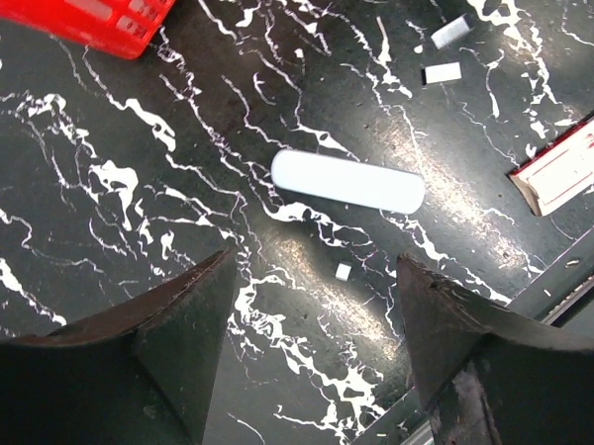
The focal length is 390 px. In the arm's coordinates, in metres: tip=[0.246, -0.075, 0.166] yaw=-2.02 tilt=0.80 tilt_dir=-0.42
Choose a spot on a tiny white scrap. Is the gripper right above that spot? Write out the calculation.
Tiny white scrap: pixel (449, 71)
Spot straight below the gripper: (320, 223)
Gap right in the picture ≈ 0.097 m
Gap up in the picture ≈ 0.118 m
Picture right, in the arm's axes = (cos(yaw), sin(yaw)) = (cos(-2.02), sin(-2.02)) = (-0.434, -0.901)
Picture up, in the arm's axes = (-sin(yaw), cos(yaw)) = (0.901, -0.434)
Move = gap right × picture right + gap up × picture up = 0.097 × (-0.434, -0.901) + 0.118 × (0.901, -0.434) = (0.064, -0.139) m
Target = tip + move = (0.246, -0.075) + (0.064, -0.139) = (0.310, -0.214) m
Length of the move = √(0.064² + (-0.139)²) = 0.153 m
Lined up (within 0.02 m)? 0.153 ≥ 0.02, so no
